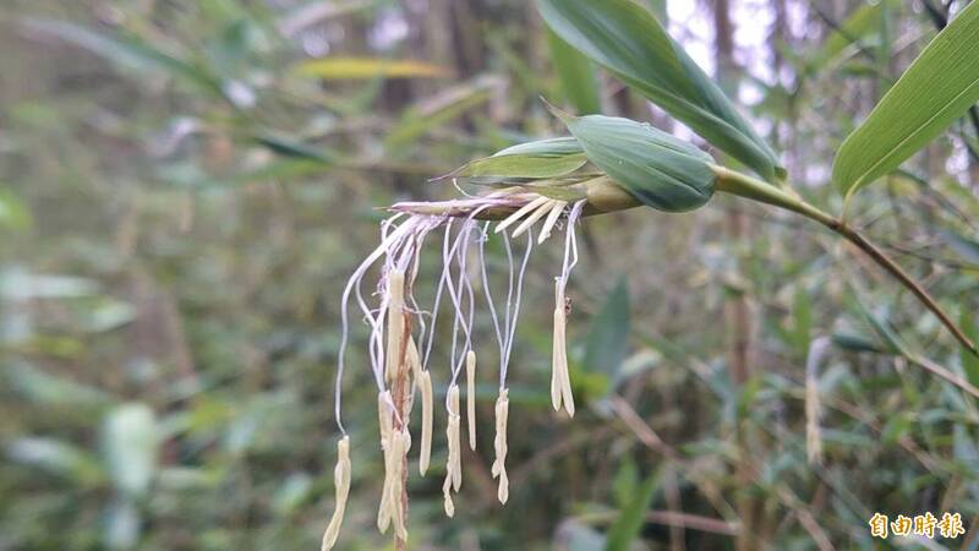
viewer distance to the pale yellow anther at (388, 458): 0.096 meters
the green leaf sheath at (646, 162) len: 0.015 meters
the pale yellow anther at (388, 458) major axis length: 0.014 meters
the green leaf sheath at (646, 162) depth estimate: 0.093 meters
